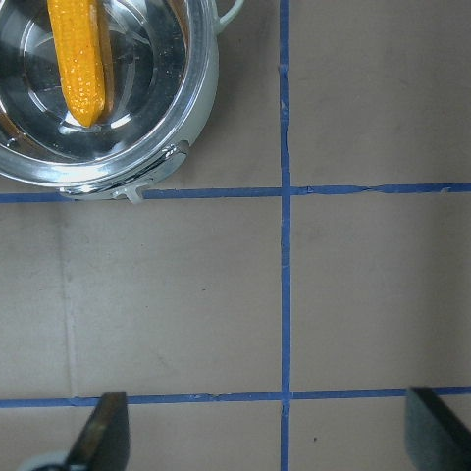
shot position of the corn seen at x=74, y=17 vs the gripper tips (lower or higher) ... higher
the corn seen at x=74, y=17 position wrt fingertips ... 14.8cm left; 22.5cm up; 25.3cm forward
